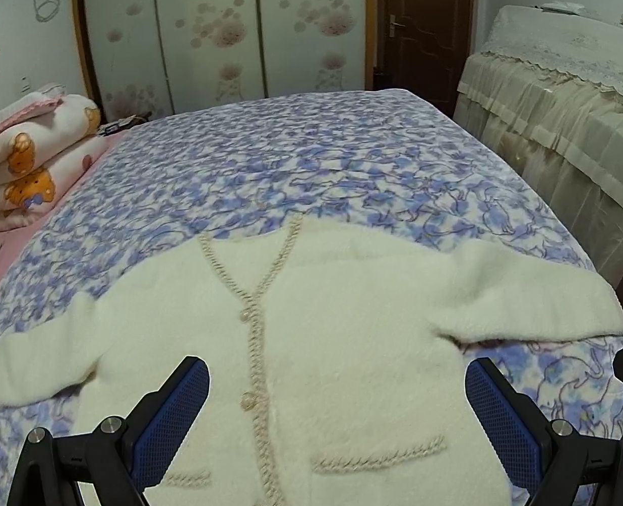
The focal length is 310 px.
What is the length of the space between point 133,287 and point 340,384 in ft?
1.296

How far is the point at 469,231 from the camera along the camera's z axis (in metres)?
0.525

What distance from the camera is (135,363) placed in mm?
374

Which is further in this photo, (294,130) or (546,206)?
(294,130)

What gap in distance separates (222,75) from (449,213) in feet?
6.406

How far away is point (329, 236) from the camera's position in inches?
21.21

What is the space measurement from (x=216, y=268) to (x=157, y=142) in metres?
0.940

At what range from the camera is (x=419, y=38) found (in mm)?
2163

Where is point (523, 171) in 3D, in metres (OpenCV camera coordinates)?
(0.920, -0.377, 1.104)

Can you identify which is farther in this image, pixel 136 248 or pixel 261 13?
pixel 261 13

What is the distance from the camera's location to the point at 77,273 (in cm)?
55.6

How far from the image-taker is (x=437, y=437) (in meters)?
0.274

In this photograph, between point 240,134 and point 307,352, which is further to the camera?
point 240,134

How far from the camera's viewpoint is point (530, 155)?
105.4cm

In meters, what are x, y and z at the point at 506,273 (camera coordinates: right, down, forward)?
(0.316, 0.029, 0.435)

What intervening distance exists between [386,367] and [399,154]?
0.617 metres

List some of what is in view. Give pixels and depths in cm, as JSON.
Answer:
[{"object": "flowered bed", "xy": [314, 167], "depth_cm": 76.4}, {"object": "cream cardigan", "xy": [346, 364], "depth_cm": 36.3}]

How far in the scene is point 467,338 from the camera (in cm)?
36.6
